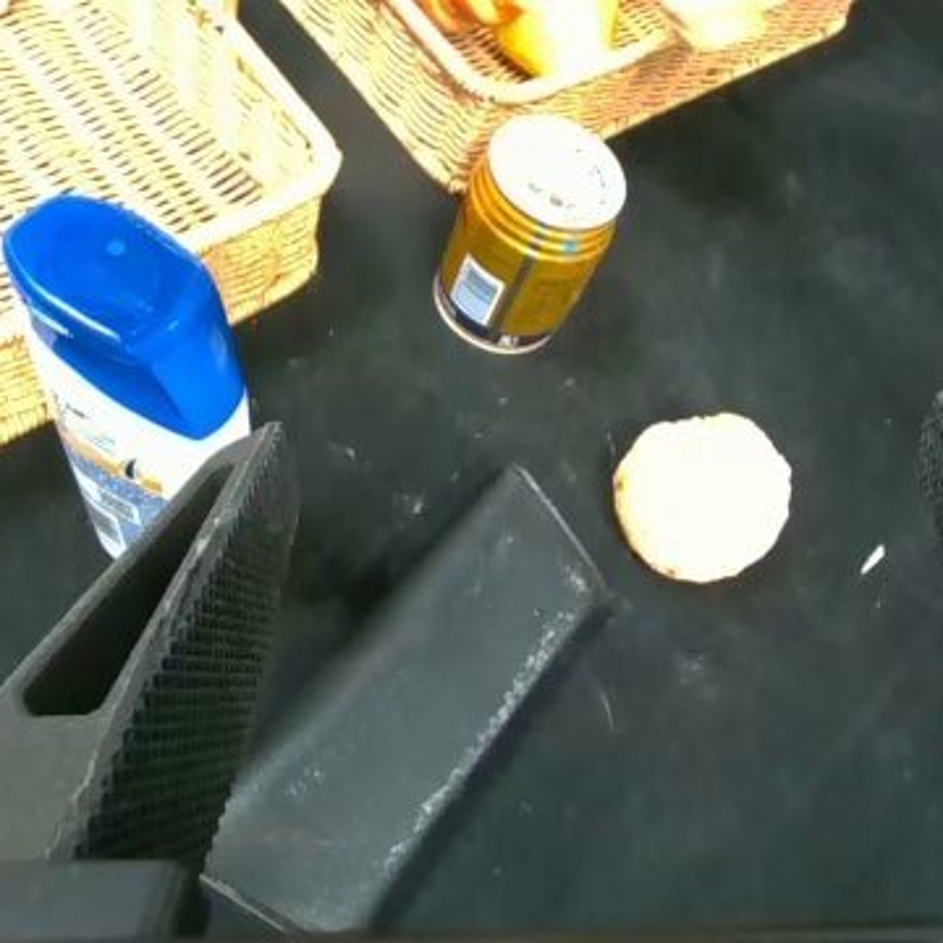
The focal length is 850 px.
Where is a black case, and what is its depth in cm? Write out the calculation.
Pixel: (404, 695)
Edge pixels: (340, 659), (480, 761)
Apparent size = √((480 − 340)² + (761 − 659)²) = 173 px
Actual size ≈ 6.1 cm
Distance from the camera = focal length × actual size / apparent size = 850 × 6.1 / 173 = 30.0 cm
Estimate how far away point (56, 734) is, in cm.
7.1
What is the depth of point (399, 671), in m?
0.292
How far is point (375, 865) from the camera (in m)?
0.271
